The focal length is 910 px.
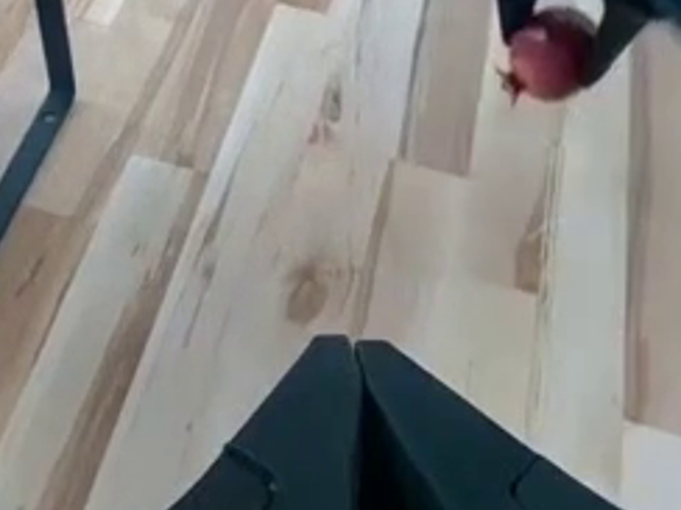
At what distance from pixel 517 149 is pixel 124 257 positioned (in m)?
0.230

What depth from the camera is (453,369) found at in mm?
433

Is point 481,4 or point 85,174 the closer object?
point 85,174

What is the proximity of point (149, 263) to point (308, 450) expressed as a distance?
0.373 m

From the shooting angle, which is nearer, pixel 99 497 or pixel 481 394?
pixel 99 497

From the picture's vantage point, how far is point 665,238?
1.643 ft

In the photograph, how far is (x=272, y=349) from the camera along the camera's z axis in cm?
42.2

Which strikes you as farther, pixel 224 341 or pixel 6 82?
pixel 6 82

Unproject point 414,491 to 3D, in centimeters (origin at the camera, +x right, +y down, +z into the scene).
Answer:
(0.6, 1.9, 7.3)

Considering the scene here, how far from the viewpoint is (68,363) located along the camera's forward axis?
0.399m

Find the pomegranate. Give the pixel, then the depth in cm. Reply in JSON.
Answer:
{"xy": [551, 57], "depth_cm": 44.8}

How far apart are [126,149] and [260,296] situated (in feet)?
0.370

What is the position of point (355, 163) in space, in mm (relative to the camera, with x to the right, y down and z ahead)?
(7, -50, 495)

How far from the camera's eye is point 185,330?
1.376 ft

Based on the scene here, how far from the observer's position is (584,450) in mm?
421

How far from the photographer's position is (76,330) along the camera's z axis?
40.9 cm

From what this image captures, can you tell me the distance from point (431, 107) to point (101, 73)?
19.0cm

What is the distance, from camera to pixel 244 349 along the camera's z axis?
1.375ft
